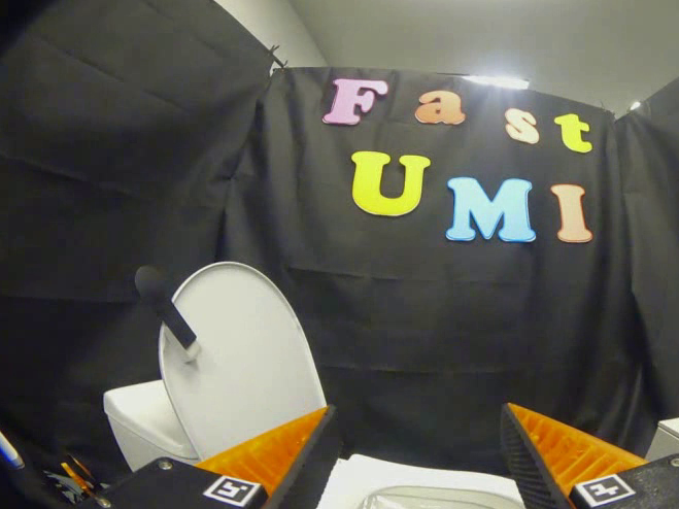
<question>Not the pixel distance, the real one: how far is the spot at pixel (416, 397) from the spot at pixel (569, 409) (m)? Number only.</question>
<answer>0.6</answer>
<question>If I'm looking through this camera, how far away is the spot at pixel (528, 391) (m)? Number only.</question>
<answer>1.0</answer>
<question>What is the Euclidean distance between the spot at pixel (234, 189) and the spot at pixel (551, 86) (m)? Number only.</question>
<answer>3.0</answer>
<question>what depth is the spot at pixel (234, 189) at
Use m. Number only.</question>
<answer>1.3</answer>
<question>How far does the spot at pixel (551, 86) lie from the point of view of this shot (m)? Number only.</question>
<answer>2.4</answer>
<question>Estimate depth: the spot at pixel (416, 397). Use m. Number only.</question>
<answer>1.1</answer>
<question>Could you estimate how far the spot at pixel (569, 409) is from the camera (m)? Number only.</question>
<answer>1.0</answer>
